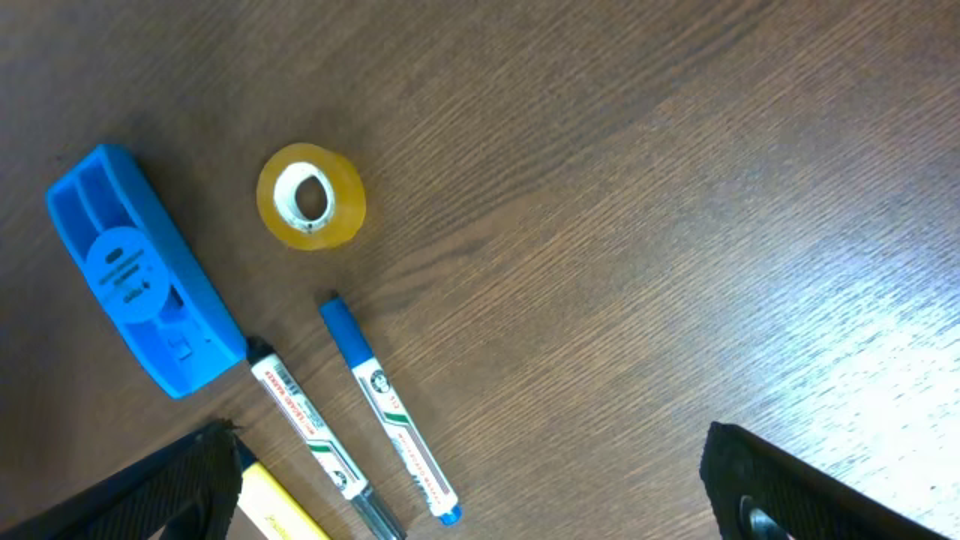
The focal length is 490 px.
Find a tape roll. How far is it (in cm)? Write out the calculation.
Pixel: (302, 164)
Edges: (257, 196), (363, 196)
Apparent size = 363 - 257 = 106 px
Actual size ~ 5.7 cm
Depth = focal length * actual size / apparent size = 490 * 5.7 / 106 = 26.3 cm
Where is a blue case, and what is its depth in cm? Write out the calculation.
Pixel: (152, 287)
Edges: (76, 167), (209, 379)
Apparent size = sqrt((209 - 76)**2 + (379 - 167)**2) = 250 px
Actual size ~ 14.4 cm
Depth = focal length * actual size / apparent size = 490 * 14.4 / 250 = 28.2 cm
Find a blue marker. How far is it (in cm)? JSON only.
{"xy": [395, 419], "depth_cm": 26.3}
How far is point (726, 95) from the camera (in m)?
0.23
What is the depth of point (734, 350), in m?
0.24
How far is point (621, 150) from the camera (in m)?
0.24
